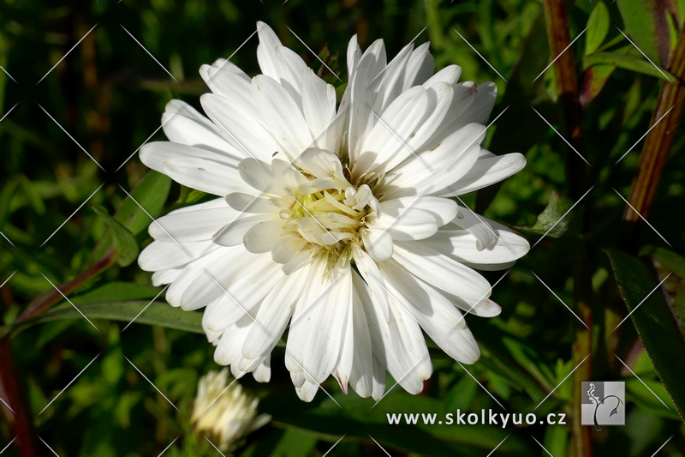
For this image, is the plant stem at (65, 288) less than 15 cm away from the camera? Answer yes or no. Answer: Yes.
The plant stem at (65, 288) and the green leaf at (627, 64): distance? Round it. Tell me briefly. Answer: About 7 cm, straight-line.
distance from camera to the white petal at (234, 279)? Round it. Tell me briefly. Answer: Close to 7 cm.
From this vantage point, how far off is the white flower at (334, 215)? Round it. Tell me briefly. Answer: The white flower at (334, 215) sits about 7 cm away.
